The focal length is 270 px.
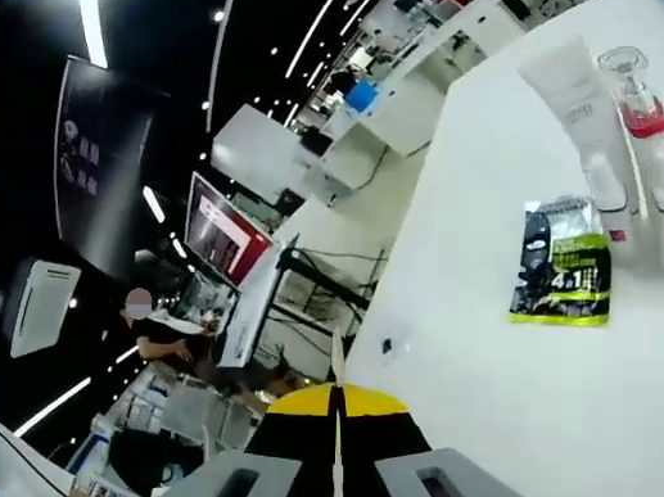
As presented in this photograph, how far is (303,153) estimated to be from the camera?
448.3 cm

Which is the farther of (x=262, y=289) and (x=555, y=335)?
(x=262, y=289)

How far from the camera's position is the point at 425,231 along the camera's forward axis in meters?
0.498

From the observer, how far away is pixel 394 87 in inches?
89.17

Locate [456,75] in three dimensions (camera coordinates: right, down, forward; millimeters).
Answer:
(1441, -2084, 2492)

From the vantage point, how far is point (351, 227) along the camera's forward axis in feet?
7.150

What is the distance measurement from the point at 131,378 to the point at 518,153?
648.2 cm

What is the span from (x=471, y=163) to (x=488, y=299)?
0.311 metres

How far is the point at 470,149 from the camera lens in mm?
510

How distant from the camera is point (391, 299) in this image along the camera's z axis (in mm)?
470

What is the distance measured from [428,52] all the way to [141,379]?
6952 mm

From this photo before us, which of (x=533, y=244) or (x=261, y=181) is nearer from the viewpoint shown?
(x=533, y=244)

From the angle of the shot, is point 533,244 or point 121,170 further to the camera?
point 121,170

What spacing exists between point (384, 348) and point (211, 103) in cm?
448.6

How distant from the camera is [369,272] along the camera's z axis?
2197 millimetres

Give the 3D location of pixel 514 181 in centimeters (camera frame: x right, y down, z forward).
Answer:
(28.3, -11.0, 34.8)

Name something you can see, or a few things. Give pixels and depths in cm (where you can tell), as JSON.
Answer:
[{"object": "green-and-black sachet", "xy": [559, 279], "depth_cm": 20.6}, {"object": "red-collared pump bottle", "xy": [647, 156]}, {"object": "white tube", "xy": [577, 120]}]

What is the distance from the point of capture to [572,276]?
0.627 feet
